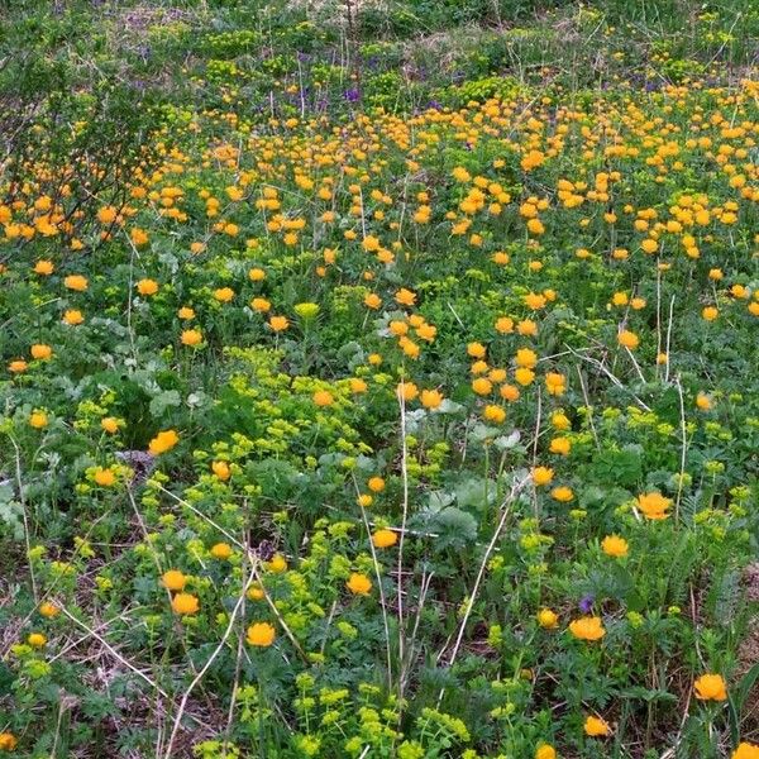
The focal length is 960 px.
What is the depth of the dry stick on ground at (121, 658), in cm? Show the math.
Opposite edges: (59, 607), (169, 699)
True size: about 33.7 cm
Apparent size = sqrt((169 - 59)^2 + (699 - 607)^2) = 143 px
Distance = focal length * true size / apparent size = 960 * 33.7 / 143 = 226.2 cm
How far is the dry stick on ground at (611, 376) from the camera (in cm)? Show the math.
Opposite edges: (567, 350), (651, 410)
True size: about 41.2 cm
Apparent size = sqrt((651 - 567)^2 + (410 - 350)^2) = 103 px
Distance = focal length * true size / apparent size = 960 * 41.2 / 103 = 384.0 cm
